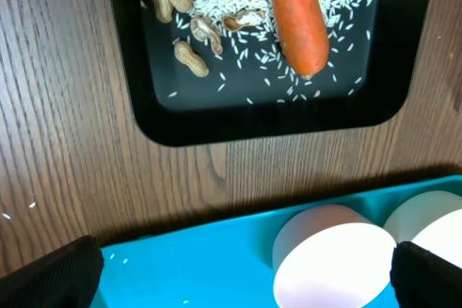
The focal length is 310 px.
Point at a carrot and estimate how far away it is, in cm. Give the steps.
Location: (299, 18)
Edge pixels: (277, 28), (322, 19)
Size in pixels = √((322 − 277)² + (28 − 19)²) = 46 px
True size ≈ 2.9 cm
Depth = focal length × true size / size in pixels = 310 × 2.9 / 46 = 19.5 cm
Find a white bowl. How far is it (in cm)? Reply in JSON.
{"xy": [454, 227], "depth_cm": 28.1}
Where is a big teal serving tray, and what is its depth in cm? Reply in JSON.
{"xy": [195, 269], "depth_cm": 30.1}
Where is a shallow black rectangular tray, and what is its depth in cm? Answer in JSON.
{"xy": [212, 116], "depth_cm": 22.9}
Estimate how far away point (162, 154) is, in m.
0.243
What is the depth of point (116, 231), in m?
0.267
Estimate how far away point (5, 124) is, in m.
0.210
